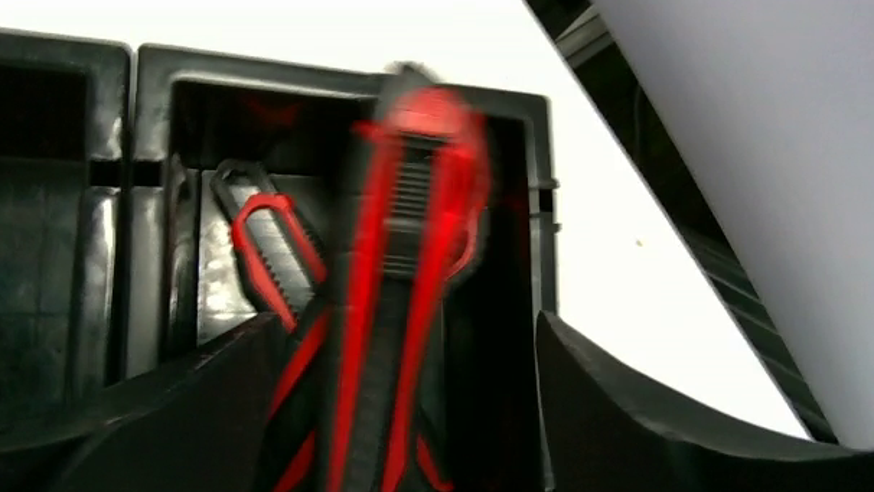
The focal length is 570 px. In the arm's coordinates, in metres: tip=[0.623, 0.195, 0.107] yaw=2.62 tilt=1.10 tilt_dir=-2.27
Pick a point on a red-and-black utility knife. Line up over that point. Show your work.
Red-and-black utility knife: at (408, 230)
Spot straight below the gripper: (392, 333)
Offset right in the image ≈ 0.001 m
Offset up in the image ≈ 0.028 m
Image right, in the arm's axes = (cos(yaw), sin(yaw)) = (cos(2.62), sin(2.62)) = (-0.867, 0.498)
Image up, in the arm's axes = (-sin(yaw), cos(yaw)) = (-0.498, -0.867)
Move = offset right × image right + offset up × image up = 0.001 × (-0.867, 0.498) + 0.028 × (-0.498, -0.867) = (-0.015, -0.024) m
New position = tip + move = (0.623, 0.195) + (-0.015, -0.024) = (0.608, 0.171) m
Distance to move = √((-0.015)² + (-0.024)²) = 0.028 m
Lined up before the move (within 0.02 m)? 0.028 ≥ 0.02, so no
